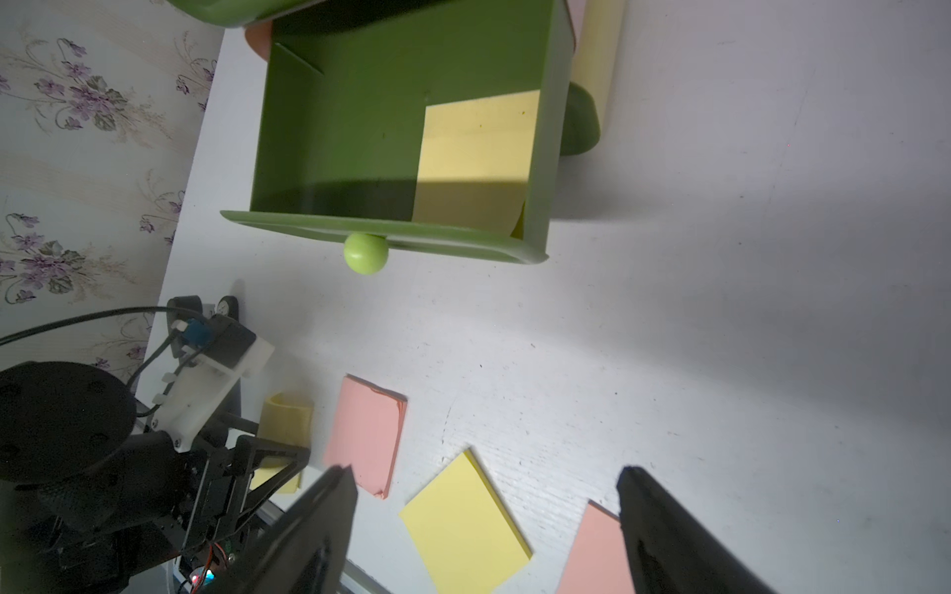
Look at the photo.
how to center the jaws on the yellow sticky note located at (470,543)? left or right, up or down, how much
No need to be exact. The move is 0.01 m left and 0.17 m down.
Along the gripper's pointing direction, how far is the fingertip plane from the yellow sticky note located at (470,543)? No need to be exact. Roughly 0.08 m ahead of the tips.
